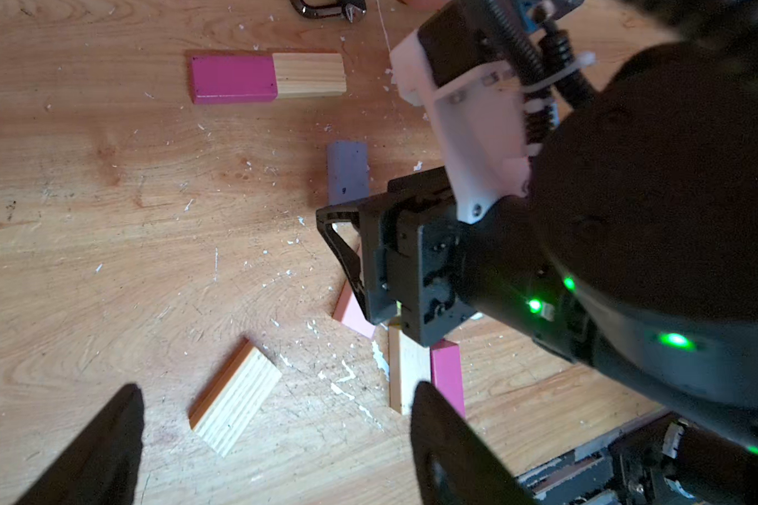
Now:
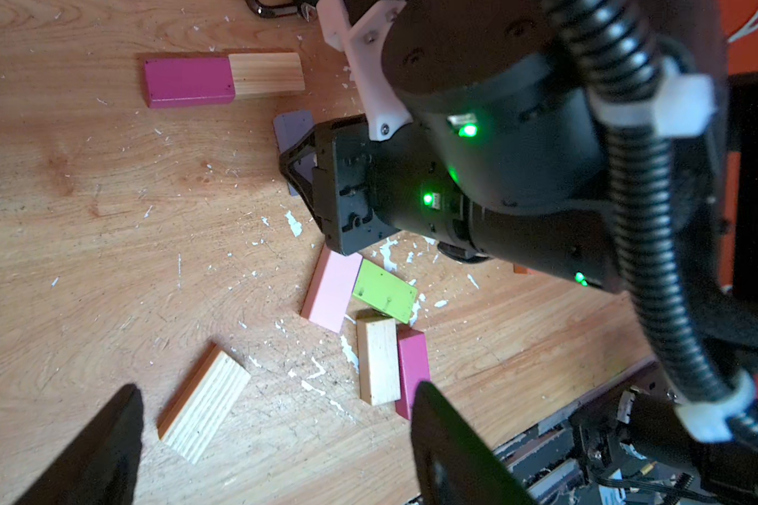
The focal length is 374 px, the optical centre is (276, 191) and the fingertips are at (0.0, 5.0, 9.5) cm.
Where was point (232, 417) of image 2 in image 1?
[261, 414]
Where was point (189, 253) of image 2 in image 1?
[225, 248]
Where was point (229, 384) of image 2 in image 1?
[260, 381]
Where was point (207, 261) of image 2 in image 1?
[243, 257]
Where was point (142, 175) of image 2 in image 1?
[184, 168]
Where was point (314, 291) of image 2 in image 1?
[347, 295]
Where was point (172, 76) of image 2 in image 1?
[217, 74]
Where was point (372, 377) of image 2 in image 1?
[403, 385]
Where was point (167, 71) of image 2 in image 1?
[213, 68]
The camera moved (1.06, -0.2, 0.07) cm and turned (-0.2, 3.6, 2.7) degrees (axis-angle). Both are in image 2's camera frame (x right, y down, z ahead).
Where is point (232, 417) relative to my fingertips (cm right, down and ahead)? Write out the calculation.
Match in image 1: (261, 414)
Lens distortion: small
With the camera's turn undone = (261, 414) rotated by (0.2, -3.6, -2.7) degrees = (248, 414)
Parallax in x = 248 - 232 = 16 px
Pixels from centre = 248 - 276 = -28 px
Depth = (focal length · move right - pixels from centre · move ahead) / parallax = (374 · 1.06 - (-28) · 0.07) / 16 = (396.44 - (-1.96)) / 16 = 398.4 / 16 = 24.9 cm
Right of the camera ≈ -3.0 cm
Down from the camera ≈ 14.2 cm
From the fingertips = (right, down, depth) - fingertips = (-3.0, 14.2, 24.9) - (0.0, 5.0, 9.5) = (-3.0, 9.2, 15.4) cm
Would closing now pinch that exact spot? no
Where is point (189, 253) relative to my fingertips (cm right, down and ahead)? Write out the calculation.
Match in image 1: (225, 248)
Lens distortion: small
With the camera's turn undone = (225, 248) rotated by (0.2, -3.6, -2.7) degrees = (204, 250)
Parallax in x = 204 - 189 = 15 px
Pixels from centre = 204 - 276 = -72 px
Depth = (focal length · move right - pixels from centre · move ahead) / parallax = (374 · 1.06 - (-72) · 0.07) / 15 = (396.44 - (-5.04)) / 15 = 401.48 / 15 = 26.8 cm
Right of the camera ≈ -6.2 cm
Down from the camera ≈ 4.2 cm
From the fingertips = (right, down, depth) - fingertips = (-6.2, 4.2, 26.8) - (0.0, 5.0, 9.5) = (-6.2, -0.8, 17.3) cm
Would closing now pinch that exact spot? no
